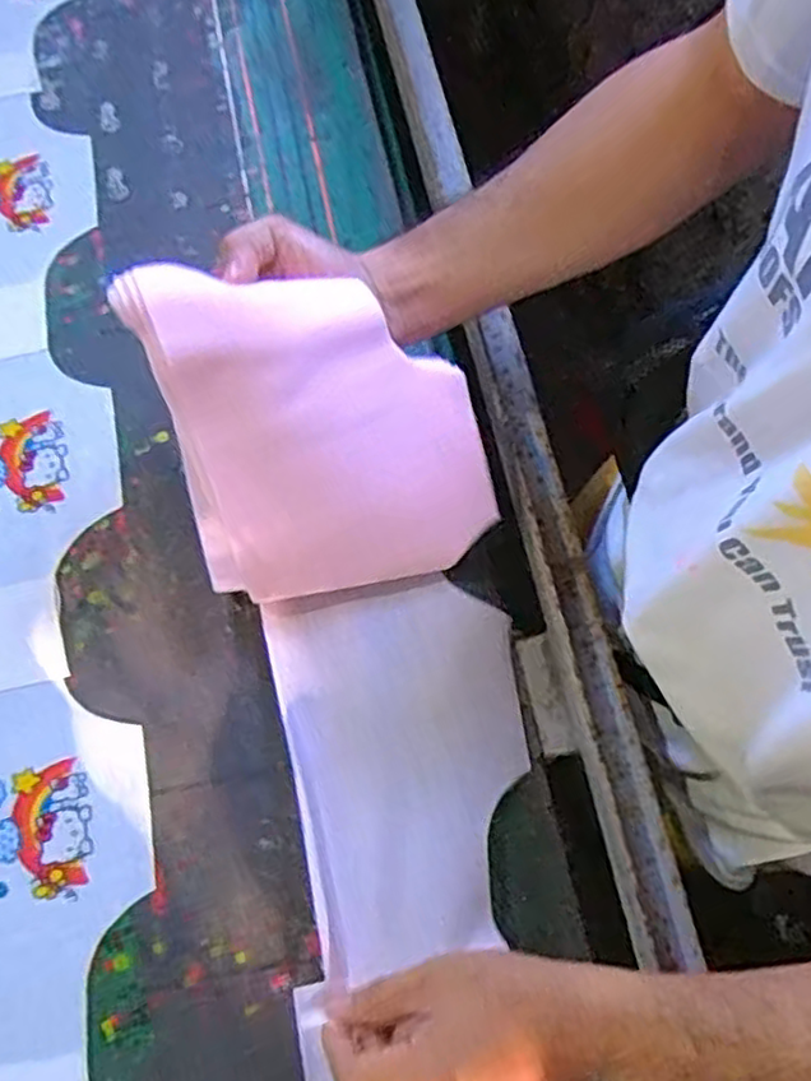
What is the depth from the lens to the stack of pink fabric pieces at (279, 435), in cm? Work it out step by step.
Edges: (115, 279), (494, 523)
Physical size parallel to the image plane ≈ 27.0 cm
Apparent size = sqrt((494 - 115)^2 + (523 - 279)^2) = 451 px
Focal length ≈ 790 px
Depth = focal length * physical size / apparent size = 790 * 27.0 / 451 = 47.3 cm
